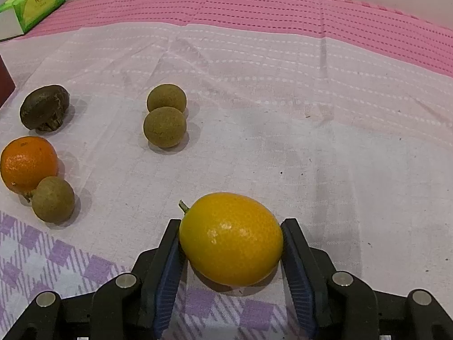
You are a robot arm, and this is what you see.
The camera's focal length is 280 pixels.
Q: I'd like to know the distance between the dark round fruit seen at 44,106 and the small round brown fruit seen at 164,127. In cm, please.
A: 9.6 cm.
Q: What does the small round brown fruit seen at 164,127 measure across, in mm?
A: 25 mm.
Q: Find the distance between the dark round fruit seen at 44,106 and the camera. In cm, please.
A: 15.9 cm.
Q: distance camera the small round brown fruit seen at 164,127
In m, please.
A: 0.150 m.
